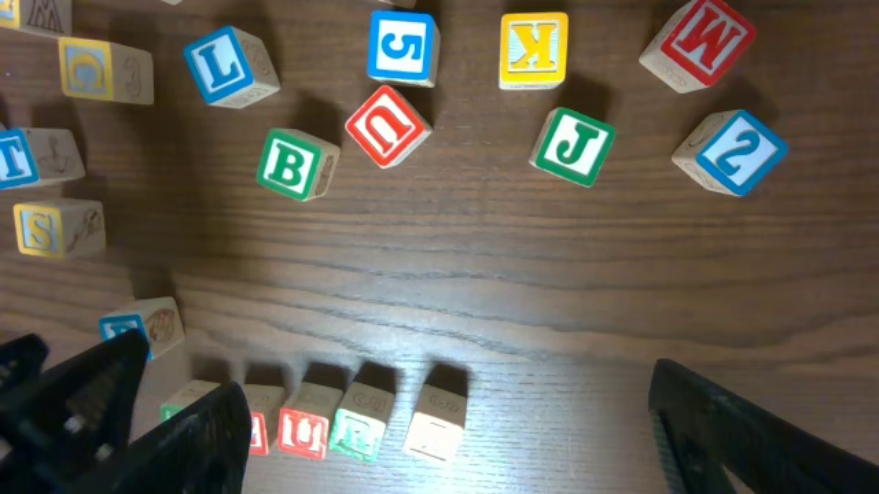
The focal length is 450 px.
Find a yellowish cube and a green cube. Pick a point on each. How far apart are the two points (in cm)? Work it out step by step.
Yellowish cube: at (532, 32), depth ≈ 20.2 cm
Green cube: at (574, 142), depth ≈ 21.0 cm
Offset across the image ≈ 5.3 cm
Depth offset = 21.0 − 20.2 = 0.8 cm
Total distance = √(offset across the image² + depth offset²) = √(5.3² + 0.8²) = 5.4 cm
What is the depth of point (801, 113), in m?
0.222
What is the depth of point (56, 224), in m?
0.255
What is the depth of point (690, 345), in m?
0.255
